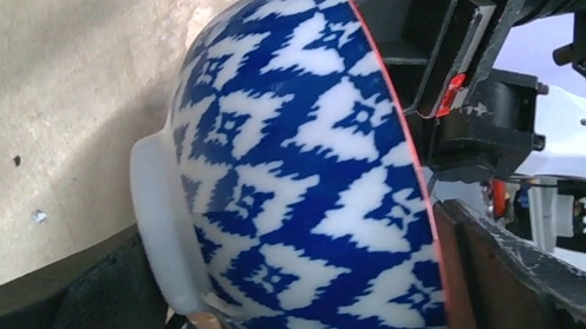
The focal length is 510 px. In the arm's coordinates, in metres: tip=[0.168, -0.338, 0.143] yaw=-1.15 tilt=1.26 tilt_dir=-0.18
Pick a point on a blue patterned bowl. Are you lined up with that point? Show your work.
Blue patterned bowl: at (308, 179)
Going straight down, the gripper lands at: (41, 193)
Gap right in the picture ≈ -0.042 m (measured parallel to the ground, though from here the point appears right of the landing spot)
Gap up in the picture ≈ 0.011 m
Picture right, in the arm's axes = (cos(yaw), sin(yaw)) = (cos(-1.15), sin(-1.15)) = (0.408, -0.913)
Picture up, in the arm's axes = (-sin(yaw), cos(yaw)) = (0.913, 0.408)
Move = gap right × picture right + gap up × picture up = -0.042 × (0.408, -0.913) + 0.011 × (0.913, 0.408) = (-0.007, 0.043) m
Target = tip + move = (0.168, -0.338) + (-0.007, 0.043) = (0.161, -0.295) m
Distance to move = √((-0.007)² + 0.043²) = 0.044 m
Lined up (within 0.02 m)? 0.044 ≥ 0.02, so no
